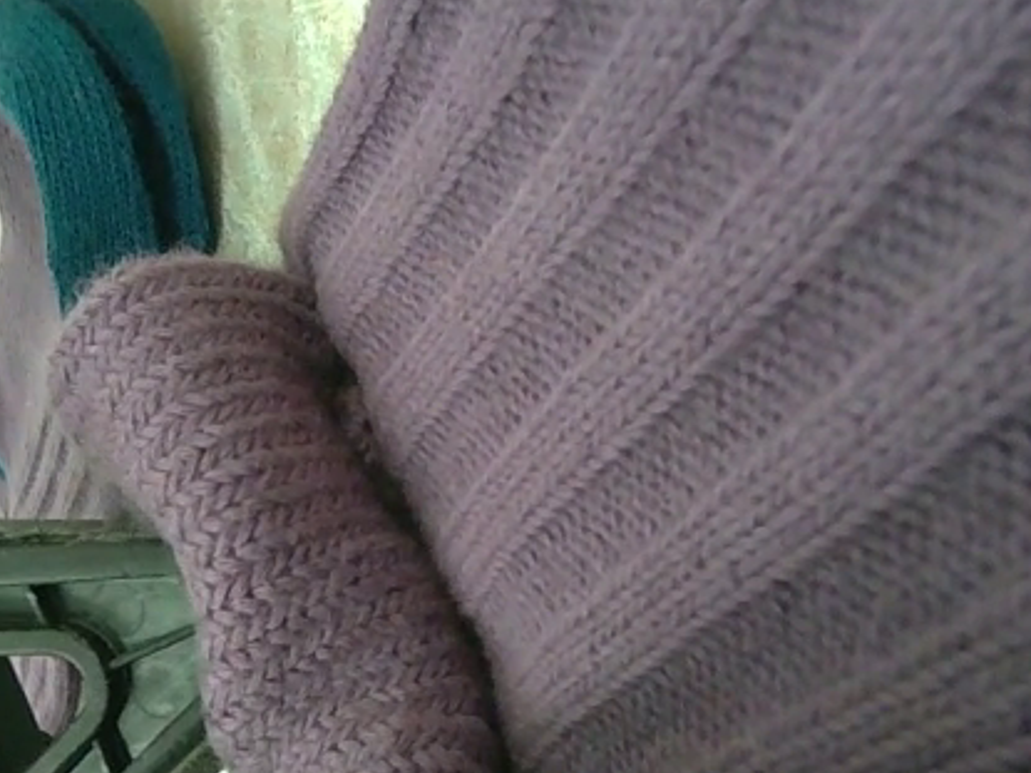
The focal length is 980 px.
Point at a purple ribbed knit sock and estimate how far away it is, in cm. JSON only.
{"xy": [192, 366], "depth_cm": 9.4}
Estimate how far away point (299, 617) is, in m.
0.085
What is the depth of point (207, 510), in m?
0.087
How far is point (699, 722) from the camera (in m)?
0.072
